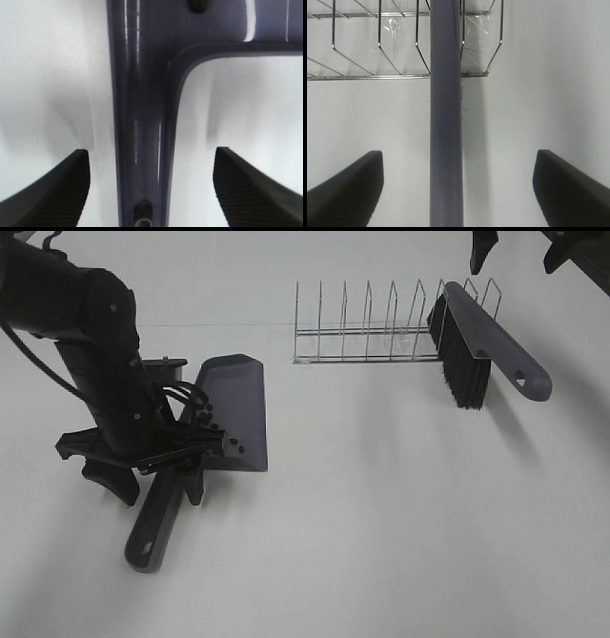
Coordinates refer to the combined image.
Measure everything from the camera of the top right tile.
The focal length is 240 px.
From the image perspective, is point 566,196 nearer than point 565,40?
Yes

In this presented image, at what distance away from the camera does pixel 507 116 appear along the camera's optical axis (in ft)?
1.044

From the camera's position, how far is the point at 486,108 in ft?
1.046

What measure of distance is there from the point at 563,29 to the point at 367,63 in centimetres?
26.9

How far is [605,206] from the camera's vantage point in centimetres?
7.1

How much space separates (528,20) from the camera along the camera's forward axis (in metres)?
0.325

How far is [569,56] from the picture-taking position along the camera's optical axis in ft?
1.059

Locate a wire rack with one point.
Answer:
(379, 37)

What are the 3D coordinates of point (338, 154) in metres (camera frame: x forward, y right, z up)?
(0.314, -0.157, -0.064)

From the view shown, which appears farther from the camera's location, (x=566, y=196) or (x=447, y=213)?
(x=447, y=213)

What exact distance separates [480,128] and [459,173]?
0.121 m

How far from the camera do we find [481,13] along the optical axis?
0.325 m

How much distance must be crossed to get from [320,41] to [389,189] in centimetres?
21.8

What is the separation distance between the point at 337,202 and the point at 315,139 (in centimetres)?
28.1

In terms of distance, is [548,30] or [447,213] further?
[548,30]

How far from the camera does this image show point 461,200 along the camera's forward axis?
0.200m

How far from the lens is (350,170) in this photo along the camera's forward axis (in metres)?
0.094

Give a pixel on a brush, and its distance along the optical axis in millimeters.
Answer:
(445,142), 206 millimeters

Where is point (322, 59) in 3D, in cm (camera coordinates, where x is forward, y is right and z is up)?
(32.1, -18.2, 6.2)
